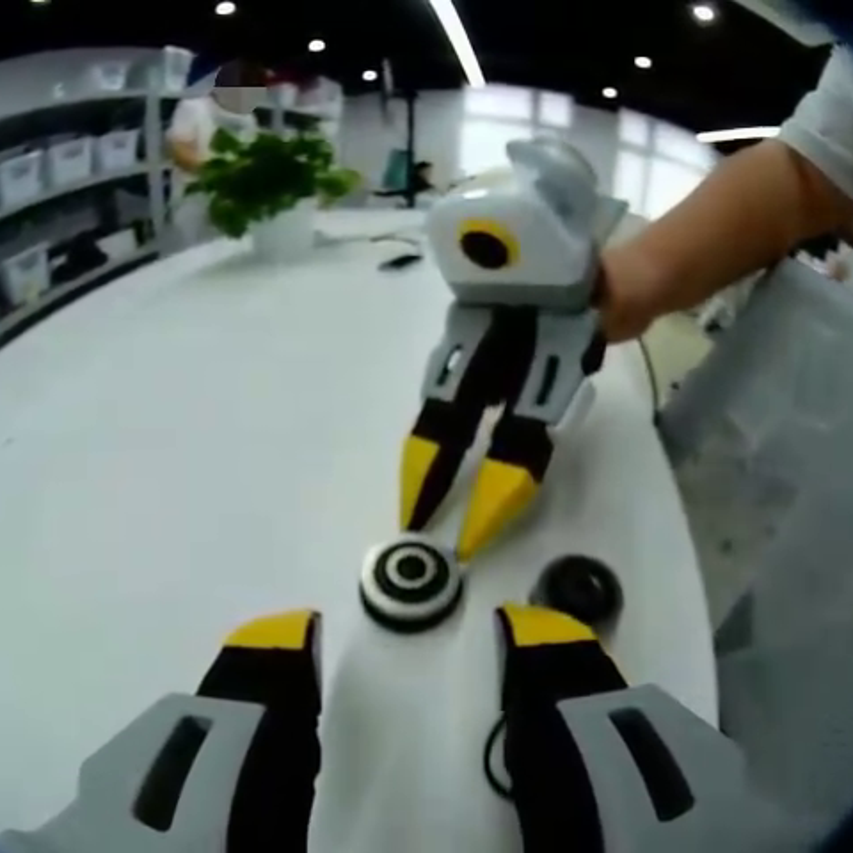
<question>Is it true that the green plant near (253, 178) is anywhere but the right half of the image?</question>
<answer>yes</answer>
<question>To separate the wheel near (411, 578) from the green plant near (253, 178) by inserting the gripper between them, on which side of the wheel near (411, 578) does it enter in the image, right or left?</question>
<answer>left</answer>
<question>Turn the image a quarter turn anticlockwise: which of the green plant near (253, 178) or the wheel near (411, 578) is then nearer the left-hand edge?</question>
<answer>the green plant</answer>
